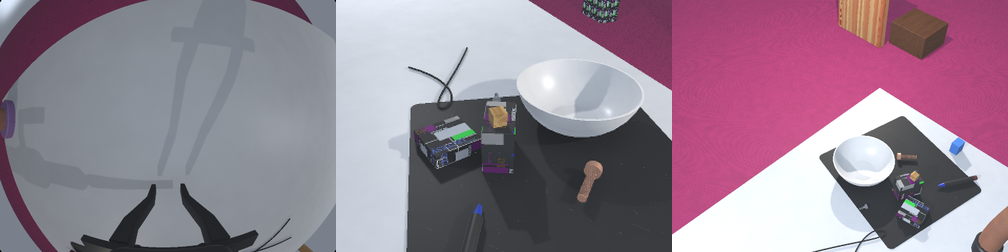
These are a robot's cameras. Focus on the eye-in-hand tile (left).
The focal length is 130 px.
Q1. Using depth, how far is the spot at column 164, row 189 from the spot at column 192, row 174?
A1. 3.9cm

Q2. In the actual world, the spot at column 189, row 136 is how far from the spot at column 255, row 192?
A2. 14.0cm

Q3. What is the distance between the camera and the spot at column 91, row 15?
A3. 97.5cm

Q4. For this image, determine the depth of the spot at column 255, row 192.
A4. 14.6cm

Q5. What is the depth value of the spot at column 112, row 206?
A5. 14.5cm

